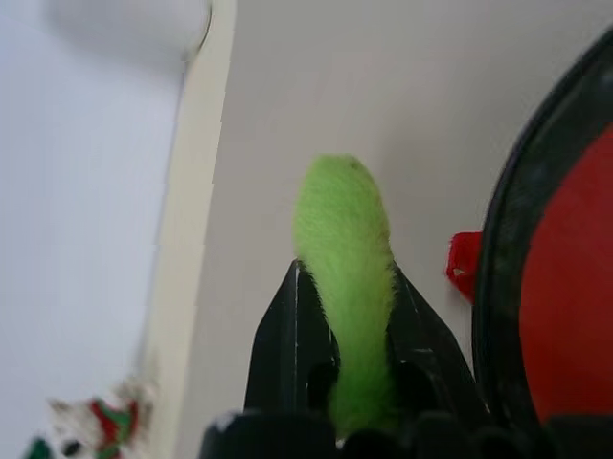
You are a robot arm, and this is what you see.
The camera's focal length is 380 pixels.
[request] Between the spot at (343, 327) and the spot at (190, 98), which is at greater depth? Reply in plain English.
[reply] The spot at (190, 98).
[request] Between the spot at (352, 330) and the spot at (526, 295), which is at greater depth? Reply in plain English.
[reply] The spot at (526, 295).
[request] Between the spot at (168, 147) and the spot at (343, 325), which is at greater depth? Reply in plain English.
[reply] The spot at (168, 147).
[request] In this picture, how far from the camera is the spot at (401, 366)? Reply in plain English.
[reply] It's about 6.0 cm away.
